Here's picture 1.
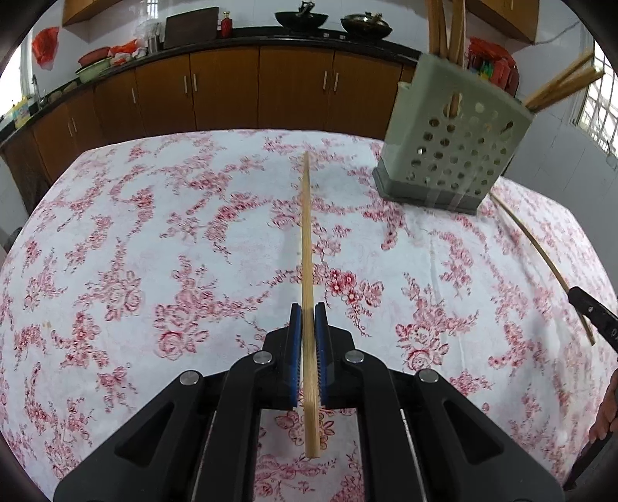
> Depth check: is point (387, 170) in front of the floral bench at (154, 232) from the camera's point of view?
no
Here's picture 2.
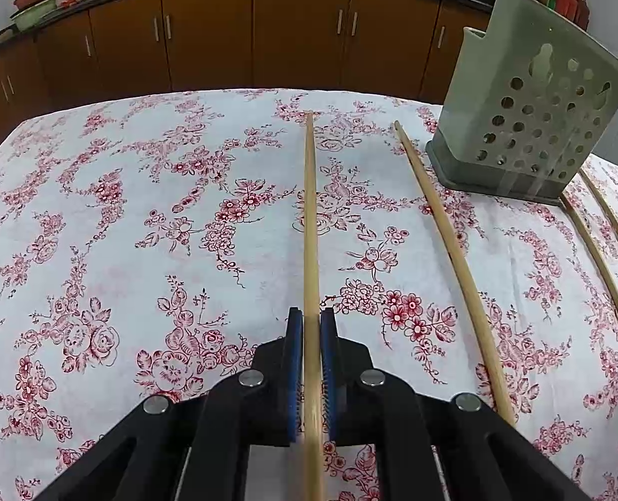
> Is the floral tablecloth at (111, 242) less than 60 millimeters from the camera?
no
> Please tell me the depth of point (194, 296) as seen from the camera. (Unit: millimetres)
about 136 millimeters
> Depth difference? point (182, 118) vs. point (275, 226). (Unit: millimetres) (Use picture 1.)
about 929 millimeters
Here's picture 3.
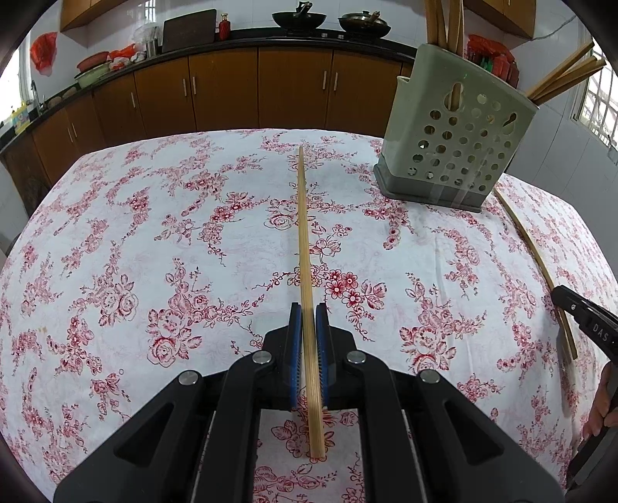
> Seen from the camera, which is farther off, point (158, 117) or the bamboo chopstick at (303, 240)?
point (158, 117)
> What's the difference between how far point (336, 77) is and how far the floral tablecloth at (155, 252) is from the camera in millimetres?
about 859 millimeters
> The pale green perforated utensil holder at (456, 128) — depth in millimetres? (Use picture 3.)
about 148 millimeters
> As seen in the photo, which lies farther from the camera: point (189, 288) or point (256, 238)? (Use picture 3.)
point (256, 238)
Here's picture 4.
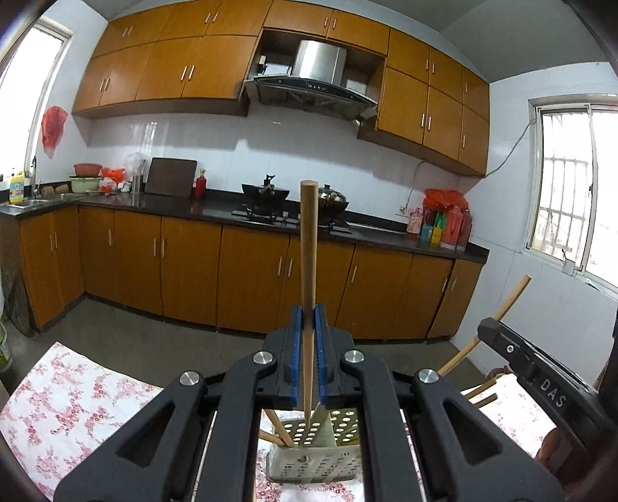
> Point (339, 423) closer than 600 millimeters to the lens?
yes
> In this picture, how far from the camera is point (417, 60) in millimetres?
about 1255 millimeters
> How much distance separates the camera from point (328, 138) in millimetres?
about 1725 millimeters
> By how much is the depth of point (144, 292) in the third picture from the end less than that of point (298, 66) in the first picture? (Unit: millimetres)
823 millimeters
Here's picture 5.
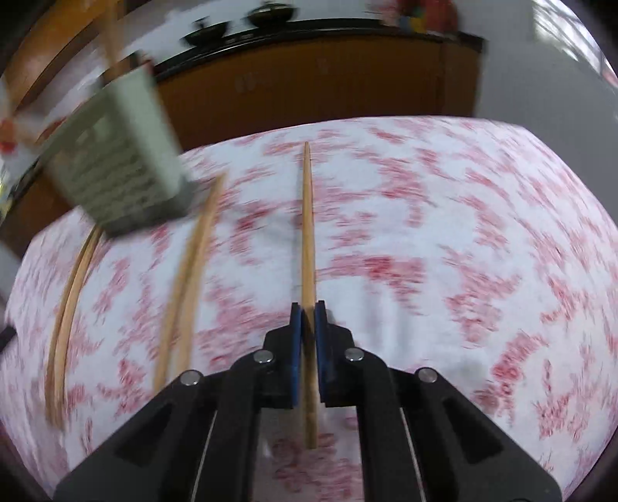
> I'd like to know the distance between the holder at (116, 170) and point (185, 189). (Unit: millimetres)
about 76 millimeters
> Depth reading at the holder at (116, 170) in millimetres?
about 145 millimeters
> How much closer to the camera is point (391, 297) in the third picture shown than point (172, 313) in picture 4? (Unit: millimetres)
1197 millimeters
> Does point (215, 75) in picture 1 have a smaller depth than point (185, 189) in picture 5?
no
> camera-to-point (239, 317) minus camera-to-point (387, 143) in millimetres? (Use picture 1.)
about -77 millimeters
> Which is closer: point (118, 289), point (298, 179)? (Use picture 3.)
point (118, 289)
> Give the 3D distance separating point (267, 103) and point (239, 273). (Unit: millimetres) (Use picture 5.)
about 1266 millimeters
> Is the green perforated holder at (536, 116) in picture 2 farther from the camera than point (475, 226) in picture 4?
no
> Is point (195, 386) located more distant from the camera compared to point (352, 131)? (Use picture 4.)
no
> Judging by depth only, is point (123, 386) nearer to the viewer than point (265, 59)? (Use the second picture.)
yes
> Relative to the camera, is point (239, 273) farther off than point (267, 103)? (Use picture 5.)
no
